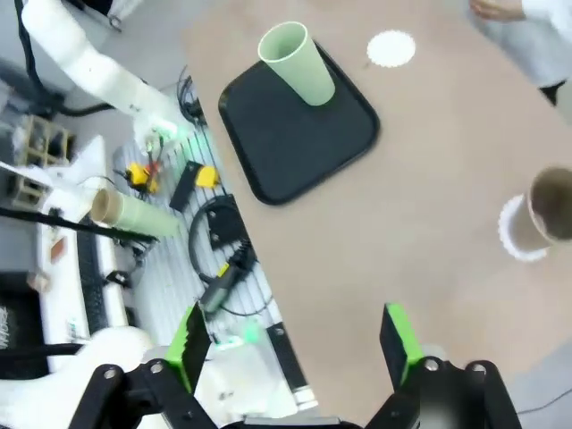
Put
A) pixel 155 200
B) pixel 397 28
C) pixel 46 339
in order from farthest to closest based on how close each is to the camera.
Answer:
pixel 46 339 → pixel 155 200 → pixel 397 28

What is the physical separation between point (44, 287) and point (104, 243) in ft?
1.554

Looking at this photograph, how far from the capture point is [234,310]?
750mm

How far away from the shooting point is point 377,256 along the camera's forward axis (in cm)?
48.7

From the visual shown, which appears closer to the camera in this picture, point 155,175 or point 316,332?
point 316,332

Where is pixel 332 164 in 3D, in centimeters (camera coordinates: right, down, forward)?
(7.4, -10.5, 54.6)

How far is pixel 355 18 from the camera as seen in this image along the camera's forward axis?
59.2cm

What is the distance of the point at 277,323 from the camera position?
0.689m

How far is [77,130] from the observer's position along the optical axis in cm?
298.4

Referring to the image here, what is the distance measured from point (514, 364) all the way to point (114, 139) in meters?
2.990

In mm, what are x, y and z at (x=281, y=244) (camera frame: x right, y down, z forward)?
(-14, 31, 563)

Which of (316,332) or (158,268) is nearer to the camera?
(316,332)

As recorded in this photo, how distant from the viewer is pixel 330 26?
61.6 cm

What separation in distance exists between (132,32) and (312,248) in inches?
146.38

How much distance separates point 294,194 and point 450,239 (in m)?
0.269

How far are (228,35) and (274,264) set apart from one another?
2.073 feet

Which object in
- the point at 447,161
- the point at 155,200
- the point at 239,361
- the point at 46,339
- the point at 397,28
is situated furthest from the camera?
the point at 46,339

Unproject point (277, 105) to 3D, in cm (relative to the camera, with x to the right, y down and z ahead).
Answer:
(-2.3, -24.5, 62.5)

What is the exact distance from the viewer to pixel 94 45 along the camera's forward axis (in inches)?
122.43

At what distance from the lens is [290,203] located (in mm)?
571

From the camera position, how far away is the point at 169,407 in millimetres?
76

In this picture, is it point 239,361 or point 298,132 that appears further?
point 239,361

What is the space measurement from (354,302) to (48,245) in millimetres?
1333
